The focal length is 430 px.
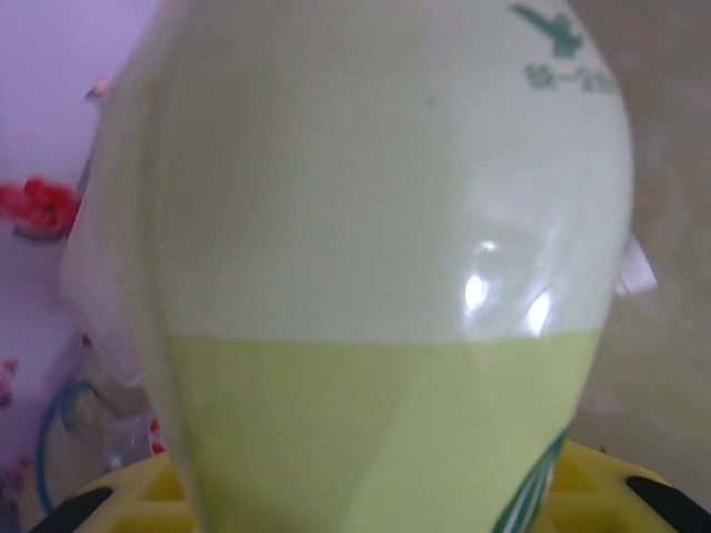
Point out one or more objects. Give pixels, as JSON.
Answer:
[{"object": "clear bottle", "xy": [367, 278]}]

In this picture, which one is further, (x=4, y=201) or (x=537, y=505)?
(x=4, y=201)

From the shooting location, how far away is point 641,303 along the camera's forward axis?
24.1cm

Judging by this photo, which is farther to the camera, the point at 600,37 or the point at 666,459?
the point at 600,37

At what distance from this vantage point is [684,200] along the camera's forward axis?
23.6cm

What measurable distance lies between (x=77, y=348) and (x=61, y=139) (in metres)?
0.333

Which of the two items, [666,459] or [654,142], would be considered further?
[654,142]

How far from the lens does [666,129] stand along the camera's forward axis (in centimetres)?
24.5

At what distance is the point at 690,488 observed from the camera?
22.0cm

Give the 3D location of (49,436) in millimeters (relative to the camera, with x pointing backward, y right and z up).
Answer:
(-671, -485, -266)

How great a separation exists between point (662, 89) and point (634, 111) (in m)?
0.017

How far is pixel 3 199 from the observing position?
1.520ft

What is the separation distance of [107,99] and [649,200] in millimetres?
508

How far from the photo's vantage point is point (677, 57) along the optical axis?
0.807ft

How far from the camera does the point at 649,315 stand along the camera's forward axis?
0.239 meters

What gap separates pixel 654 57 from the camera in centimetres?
25.2

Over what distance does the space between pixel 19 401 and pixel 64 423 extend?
0.263 ft

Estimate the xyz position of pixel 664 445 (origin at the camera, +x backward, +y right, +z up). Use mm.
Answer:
(-227, 163, -95)
